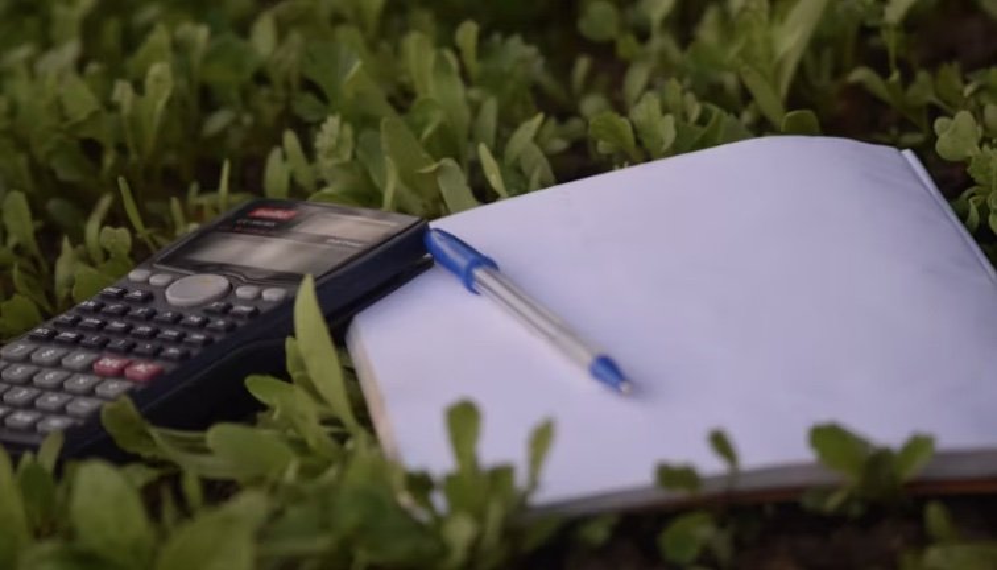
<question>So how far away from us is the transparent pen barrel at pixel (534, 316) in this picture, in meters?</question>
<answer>approximately 1.168 meters</answer>
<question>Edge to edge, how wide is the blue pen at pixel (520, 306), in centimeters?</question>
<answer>approximately 1.1 centimeters</answer>
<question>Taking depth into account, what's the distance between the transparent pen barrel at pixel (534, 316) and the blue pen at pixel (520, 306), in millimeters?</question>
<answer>approximately 14 millimeters</answer>
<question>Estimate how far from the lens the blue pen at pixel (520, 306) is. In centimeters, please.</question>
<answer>approximately 117.9 centimeters</answer>
